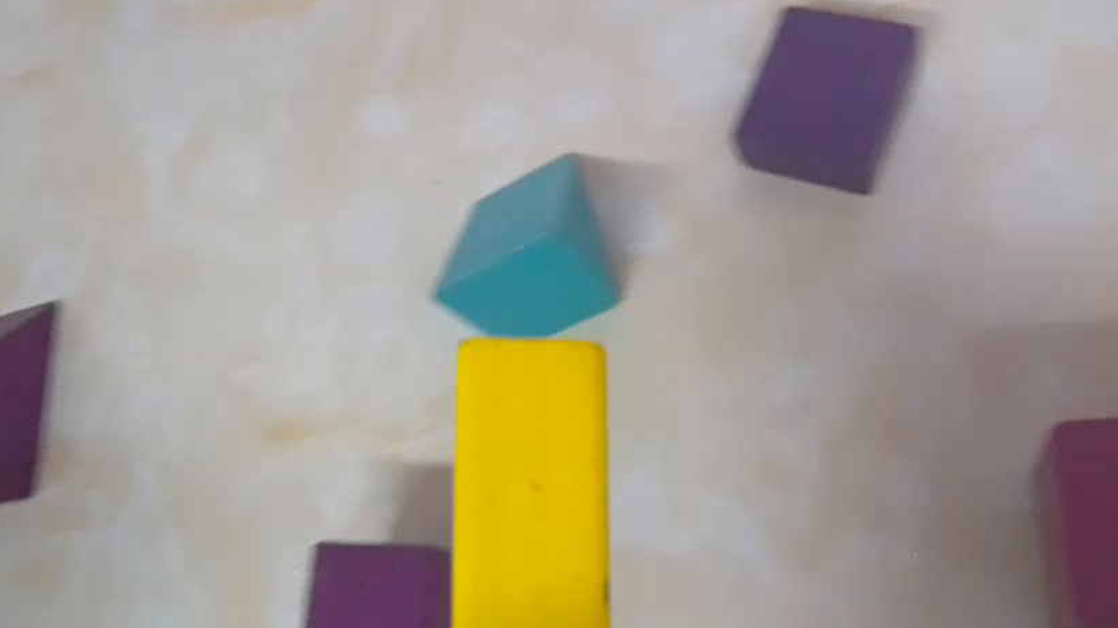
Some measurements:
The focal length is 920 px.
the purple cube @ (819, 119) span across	0.03 m
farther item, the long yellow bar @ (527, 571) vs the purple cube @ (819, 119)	the purple cube
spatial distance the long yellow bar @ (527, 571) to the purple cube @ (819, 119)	0.14 m
